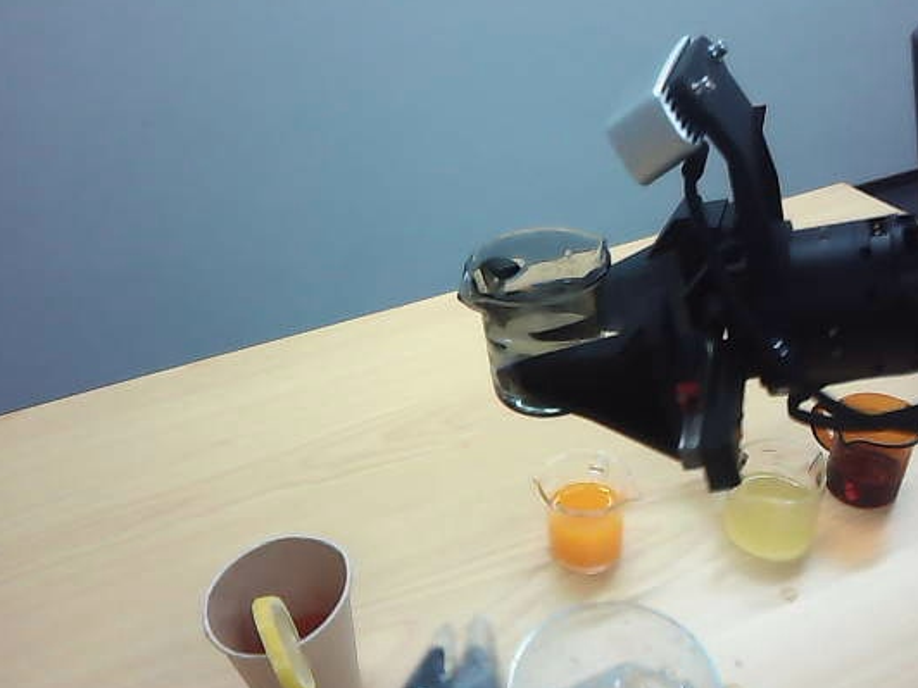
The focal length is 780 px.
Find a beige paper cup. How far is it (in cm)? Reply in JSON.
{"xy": [297, 568], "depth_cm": 43.9}
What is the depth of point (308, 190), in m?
1.27
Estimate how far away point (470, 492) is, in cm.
58.7
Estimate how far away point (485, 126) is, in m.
1.29
